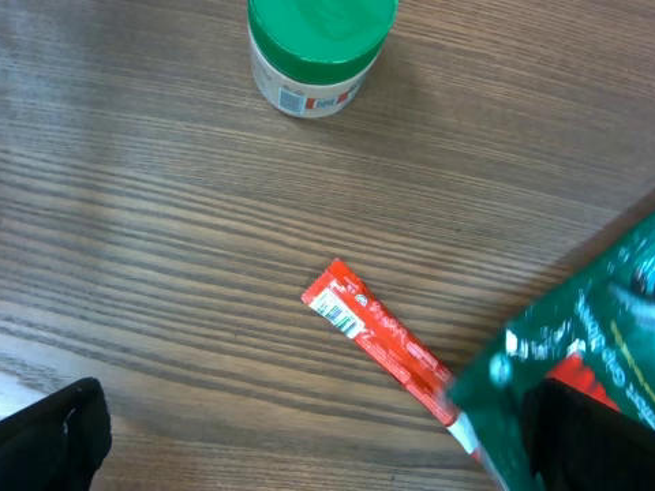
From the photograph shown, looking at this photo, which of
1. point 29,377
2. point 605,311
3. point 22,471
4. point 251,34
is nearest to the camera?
point 22,471

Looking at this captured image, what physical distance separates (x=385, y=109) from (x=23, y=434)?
9.96 inches

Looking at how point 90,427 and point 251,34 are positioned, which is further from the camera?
point 251,34

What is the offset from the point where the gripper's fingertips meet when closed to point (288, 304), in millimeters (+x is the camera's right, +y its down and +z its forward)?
(-22, 2, 173)

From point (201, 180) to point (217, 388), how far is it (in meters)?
0.124

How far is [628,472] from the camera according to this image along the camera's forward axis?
68 millimetres

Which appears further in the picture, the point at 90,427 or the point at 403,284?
the point at 403,284

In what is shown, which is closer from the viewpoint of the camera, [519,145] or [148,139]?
[148,139]

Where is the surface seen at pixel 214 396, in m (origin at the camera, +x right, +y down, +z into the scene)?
(-0.067, 0.090, 0.262)

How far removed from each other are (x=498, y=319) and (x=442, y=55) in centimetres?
17.4

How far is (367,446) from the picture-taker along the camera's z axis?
10.78 inches

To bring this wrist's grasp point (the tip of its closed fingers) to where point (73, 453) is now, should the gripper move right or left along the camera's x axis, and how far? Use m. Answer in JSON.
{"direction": "left", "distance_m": 0.046}

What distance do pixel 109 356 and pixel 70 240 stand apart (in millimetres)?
71

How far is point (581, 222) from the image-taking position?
0.294 metres

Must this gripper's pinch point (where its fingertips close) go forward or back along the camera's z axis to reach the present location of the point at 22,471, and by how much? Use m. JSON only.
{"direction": "back", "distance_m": 0.025}

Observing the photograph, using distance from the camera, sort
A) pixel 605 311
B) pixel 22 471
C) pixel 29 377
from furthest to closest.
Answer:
pixel 605 311 > pixel 29 377 > pixel 22 471

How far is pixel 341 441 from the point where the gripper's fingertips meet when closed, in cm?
19.7

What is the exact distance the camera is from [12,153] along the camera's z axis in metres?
0.249

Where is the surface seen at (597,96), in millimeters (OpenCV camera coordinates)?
(181, -100, 297)

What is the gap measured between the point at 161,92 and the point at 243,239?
0.327ft

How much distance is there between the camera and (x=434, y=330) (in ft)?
0.919

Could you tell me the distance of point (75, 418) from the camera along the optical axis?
0.083m

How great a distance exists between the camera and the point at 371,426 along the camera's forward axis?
0.274 m

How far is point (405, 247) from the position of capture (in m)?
0.278

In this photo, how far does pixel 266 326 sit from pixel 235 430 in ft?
0.212

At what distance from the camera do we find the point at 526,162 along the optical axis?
0.290 m

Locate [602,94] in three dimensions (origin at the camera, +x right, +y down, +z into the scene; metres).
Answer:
(0.185, -0.102, 0.298)
